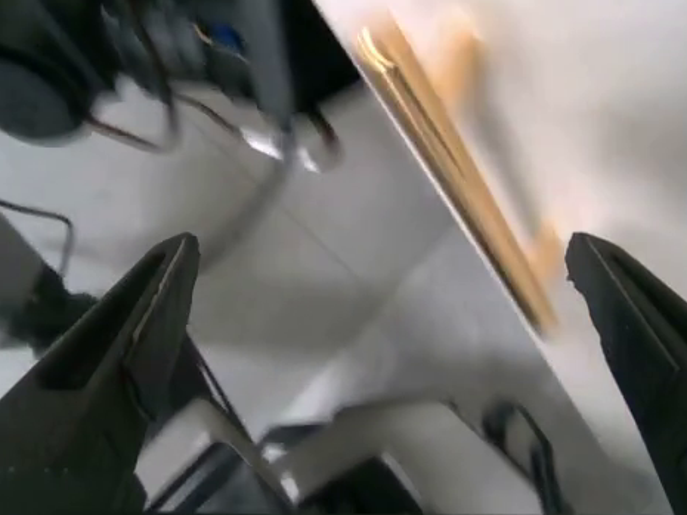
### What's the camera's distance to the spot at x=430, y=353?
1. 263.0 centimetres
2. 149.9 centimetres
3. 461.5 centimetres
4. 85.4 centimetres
4

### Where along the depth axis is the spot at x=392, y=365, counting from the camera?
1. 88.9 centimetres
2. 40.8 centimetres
1

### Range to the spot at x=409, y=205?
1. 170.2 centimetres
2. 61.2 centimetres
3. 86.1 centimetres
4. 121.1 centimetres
3

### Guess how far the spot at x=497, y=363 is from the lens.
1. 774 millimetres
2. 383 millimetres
1

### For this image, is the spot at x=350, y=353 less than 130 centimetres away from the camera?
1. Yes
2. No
1

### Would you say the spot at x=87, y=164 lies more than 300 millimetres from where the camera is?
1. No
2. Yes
2

